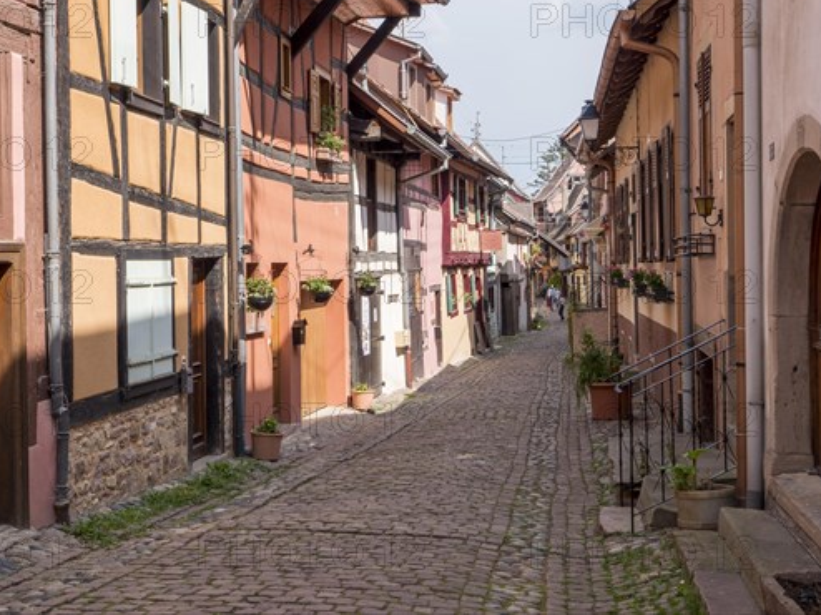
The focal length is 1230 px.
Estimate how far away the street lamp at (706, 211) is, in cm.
1071.1
